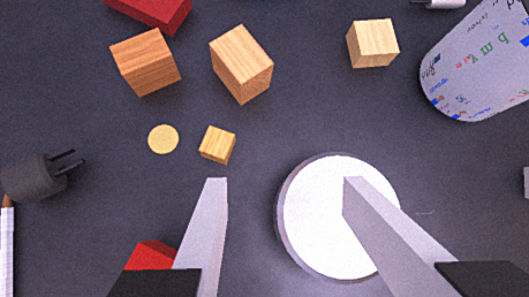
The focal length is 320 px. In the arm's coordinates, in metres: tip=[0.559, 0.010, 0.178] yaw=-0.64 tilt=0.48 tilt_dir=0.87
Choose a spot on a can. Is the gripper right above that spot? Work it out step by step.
Can: at (320, 219)
Going straight down, the gripper lands at: (269, 207)
Offset right in the picture ≈ 0.029 m
Offset up in the picture ≈ -0.011 m
Picture right, in the arm's axes = (cos(yaw), sin(yaw)) = (cos(-0.64), sin(-0.64)) = (0.802, -0.597)
Picture up, in the arm's axes = (-sin(yaw), cos(yaw)) = (0.597, 0.802)
Move = offset right * picture right + offset up * picture up = 0.029 * (0.802, -0.597) + (-0.011) * (0.597, 0.802) = (0.017, -0.026) m
New position = tip + move = (0.559, 0.010) + (0.017, -0.026) = (0.576, -0.016) m
Length of the move = sqrt(0.017^2 + (-0.026)^2) = 0.031 m
Lined up (within 0.02 m)? 0.031 >= 0.02, so no
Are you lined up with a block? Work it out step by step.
Block: at (217, 145)
Going straight down, the gripper lands at: (269, 207)
Offset right in the picture ≈ -0.039 m
Offset up in the picture ≈ 0.044 m
Picture right, in the arm's axes = (cos(yaw), sin(yaw)) = (cos(-0.64), sin(-0.64)) = (0.802, -0.597)
Picture up, in the arm's axes = (-sin(yaw), cos(yaw)) = (0.597, 0.802)
Move = offset right * picture right + offset up * picture up = -0.039 * (0.802, -0.597) + 0.044 * (0.597, 0.802) = (-0.005, 0.059) m
New position = tip + move = (0.559, 0.010) + (-0.005, 0.059) = (0.554, 0.069) m
Length of the move = sqrt((-0.005)^2 + 0.059^2) = 0.059 m
Lined up (within 0.02 m)? 0.059 >= 0.02, so no
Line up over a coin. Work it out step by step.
Coin: at (163, 139)
Going straight down, the gripper lands at: (269, 207)
Offset right in the picture ≈ -0.082 m
Offset up in the picture ≈ 0.053 m
Picture right, in the arm's axes = (cos(yaw), sin(yaw)) = (cos(-0.64), sin(-0.64)) = (0.802, -0.597)
Picture up, in the arm's axes = (-sin(yaw), cos(yaw)) = (0.597, 0.802)
Move = offset right * picture right + offset up * picture up = -0.082 * (0.802, -0.597) + 0.053 * (0.597, 0.802) = (-0.034, 0.091) m
New position = tip + move = (0.559, 0.010) + (-0.034, 0.091) = (0.525, 0.101) m
Length of the move = sqrt((-0.034)^2 + 0.091^2) = 0.097 m
Lined up before the move (within 0.02 m)? 0.097 >= 0.02, so no
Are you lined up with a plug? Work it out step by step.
Plug: at (37, 176)
Going straight down, the gripper lands at: (269, 207)
Offset right in the picture ≈ -0.154 m
Offset up in the picture ≈ 0.021 m
Picture right, in the arm's axes = (cos(yaw), sin(yaw)) = (cos(-0.64), sin(-0.64)) = (0.802, -0.597)
Picture up, in the arm's axes = (-sin(yaw), cos(yaw)) = (0.597, 0.802)
Move = offset right * picture right + offset up * picture up = -0.154 * (0.802, -0.597) + 0.021 * (0.597, 0.802) = (-0.111, 0.109) m
New position = tip + move = (0.559, 0.010) + (-0.111, 0.109) = (0.448, 0.119) m
Length of the move = sqrt((-0.111)^2 + 0.109^2) = 0.156 m
Lined up (within 0.02 m)? 0.156 >= 0.02, so no
